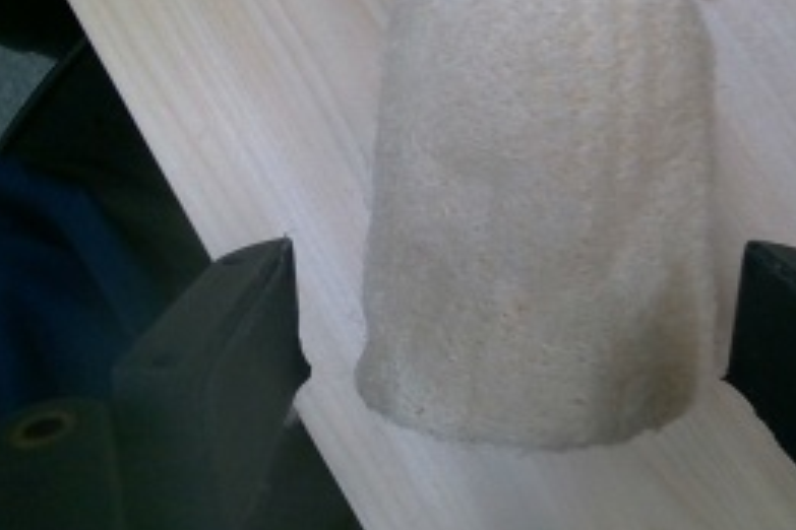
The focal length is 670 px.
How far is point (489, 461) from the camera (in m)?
0.170
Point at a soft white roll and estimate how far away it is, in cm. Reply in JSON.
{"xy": [541, 202], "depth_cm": 10.1}
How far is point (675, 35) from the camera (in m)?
0.104
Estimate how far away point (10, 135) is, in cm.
45.6
